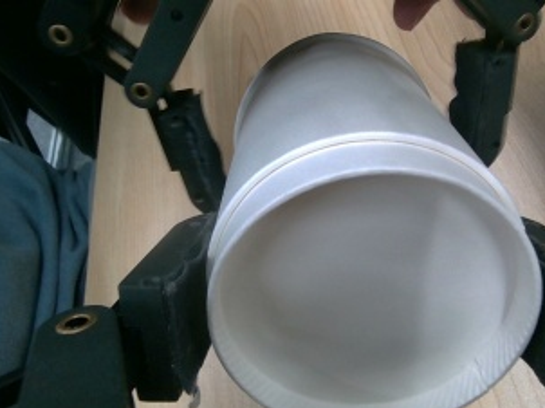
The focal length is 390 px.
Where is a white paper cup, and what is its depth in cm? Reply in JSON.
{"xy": [374, 275], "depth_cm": 7.1}
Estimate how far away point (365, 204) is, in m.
0.065
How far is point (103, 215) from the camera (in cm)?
26.1
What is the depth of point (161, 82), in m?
0.109
